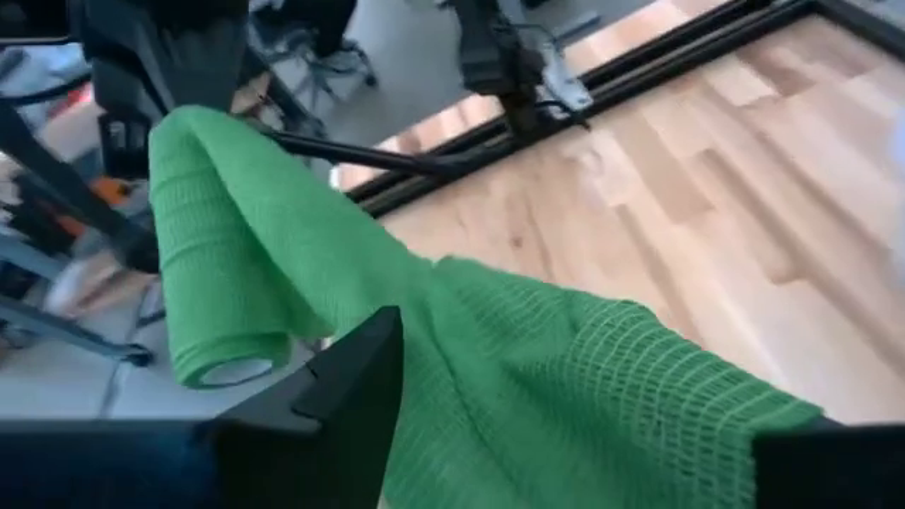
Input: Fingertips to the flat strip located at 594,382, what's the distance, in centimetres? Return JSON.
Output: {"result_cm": 2.7}
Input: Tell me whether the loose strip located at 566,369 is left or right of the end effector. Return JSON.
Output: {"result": "right"}
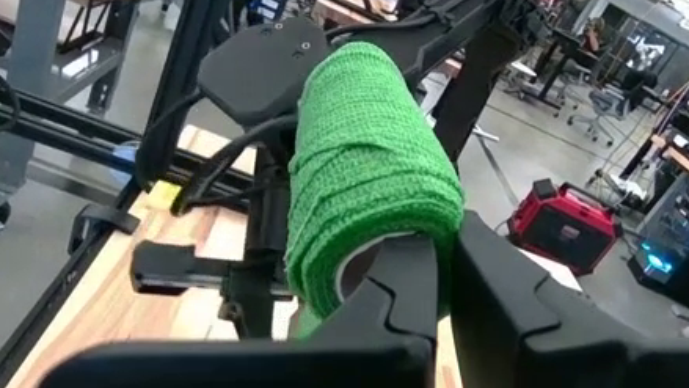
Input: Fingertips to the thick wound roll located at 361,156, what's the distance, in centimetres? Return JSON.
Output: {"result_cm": 2.4}
